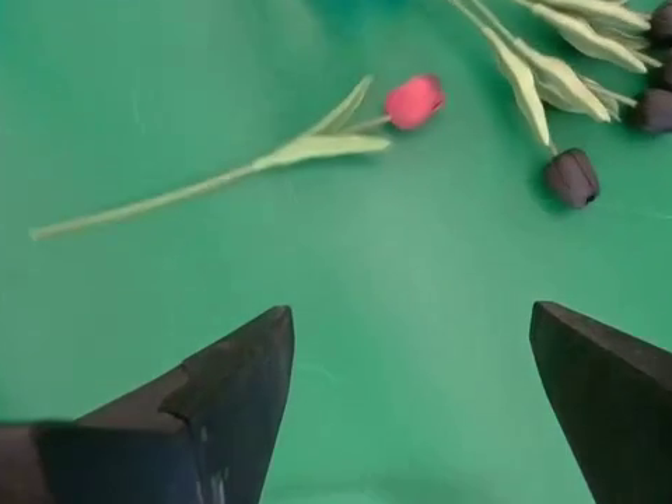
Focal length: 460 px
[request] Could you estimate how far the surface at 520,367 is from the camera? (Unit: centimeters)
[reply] The surface at 520,367 sits about 34.2 cm away.
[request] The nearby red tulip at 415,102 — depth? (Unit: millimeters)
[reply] The camera is 338 mm from the nearby red tulip at 415,102.
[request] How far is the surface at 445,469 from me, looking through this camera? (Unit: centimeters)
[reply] The surface at 445,469 sits about 33.4 cm away.
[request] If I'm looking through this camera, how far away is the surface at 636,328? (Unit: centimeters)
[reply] Roughly 34.3 cm.
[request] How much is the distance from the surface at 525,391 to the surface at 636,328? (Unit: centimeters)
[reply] They're about 10.2 cm apart.
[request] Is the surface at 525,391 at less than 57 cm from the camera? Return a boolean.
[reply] True
